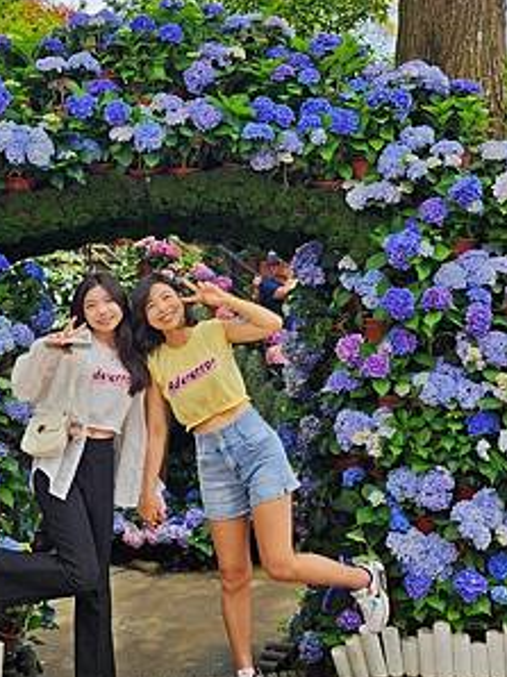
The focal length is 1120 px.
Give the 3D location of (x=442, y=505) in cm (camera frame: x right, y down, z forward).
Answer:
(60, 53, 371)

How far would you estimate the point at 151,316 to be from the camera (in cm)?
340

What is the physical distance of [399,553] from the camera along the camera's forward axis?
3.75m

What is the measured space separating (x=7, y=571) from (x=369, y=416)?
1.31m

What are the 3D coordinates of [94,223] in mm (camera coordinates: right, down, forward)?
(-580, -418, 4054)

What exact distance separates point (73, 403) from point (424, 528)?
127cm

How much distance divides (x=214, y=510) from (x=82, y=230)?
1215 millimetres

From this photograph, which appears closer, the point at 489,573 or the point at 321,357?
the point at 489,573

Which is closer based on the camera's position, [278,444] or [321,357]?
[278,444]

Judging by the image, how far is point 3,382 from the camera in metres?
3.82

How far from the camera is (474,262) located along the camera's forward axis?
3793mm

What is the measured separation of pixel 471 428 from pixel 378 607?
648mm

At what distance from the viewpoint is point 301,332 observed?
4.52 metres

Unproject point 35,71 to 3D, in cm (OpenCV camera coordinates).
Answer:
(-78, -95, 391)

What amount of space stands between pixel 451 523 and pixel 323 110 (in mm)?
1451

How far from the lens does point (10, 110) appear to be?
3805mm

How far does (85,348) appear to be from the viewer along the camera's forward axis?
335cm

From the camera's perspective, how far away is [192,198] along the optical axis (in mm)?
3982

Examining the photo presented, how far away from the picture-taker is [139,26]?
13.0 feet

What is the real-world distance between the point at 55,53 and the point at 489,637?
2480mm
